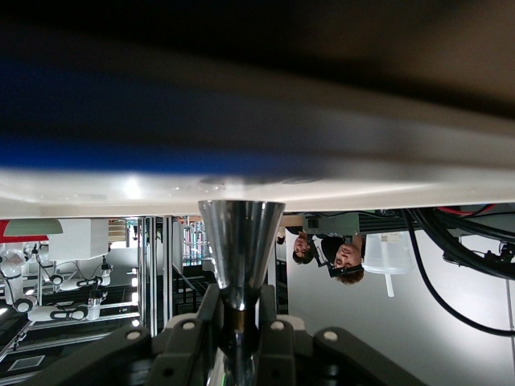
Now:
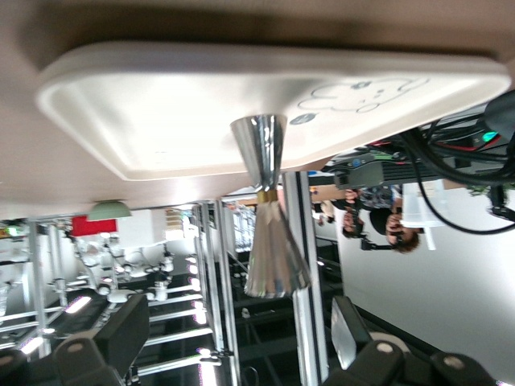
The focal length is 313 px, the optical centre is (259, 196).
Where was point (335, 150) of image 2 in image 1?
[322, 208]
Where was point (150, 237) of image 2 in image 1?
[88, 250]
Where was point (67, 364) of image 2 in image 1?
on the gripper
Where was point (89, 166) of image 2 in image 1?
out of view
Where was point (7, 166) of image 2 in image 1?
out of view
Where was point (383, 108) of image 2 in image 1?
hidden
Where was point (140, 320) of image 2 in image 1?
on the gripper
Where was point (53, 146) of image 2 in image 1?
out of view
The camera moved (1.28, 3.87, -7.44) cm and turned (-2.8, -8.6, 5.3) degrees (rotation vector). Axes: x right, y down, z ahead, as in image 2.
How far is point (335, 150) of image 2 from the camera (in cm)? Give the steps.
Same point in image 1: (322, 208)
Lens distortion: small
Corrected for the turn = (322, 208) rotated by (2.8, 8.6, -5.3) degrees = (373, 185)
Shift in x = 373 − 335 = 38 px
Pixels from centre = 373 − 259 = 114 px
Depth = (focal length × move right − pixels from centre × move ahead) ÷ shift = (313 × 1.28 − 114 × (-7.44)) ÷ 38 = (400.64 − (-848.16)) ÷ 38 = 1248.8 ÷ 38 = 32.9 cm
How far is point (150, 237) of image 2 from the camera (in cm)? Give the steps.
Same point in image 1: (88, 250)
Lens distortion: small
Corrected for the turn = (88, 250) rotated by (2.8, 8.6, -5.3) degrees = (150, 244)
Shift in y = 244 − 237 = 7 px, too small to triangulate
Depth by eye ≈ 239.6 cm
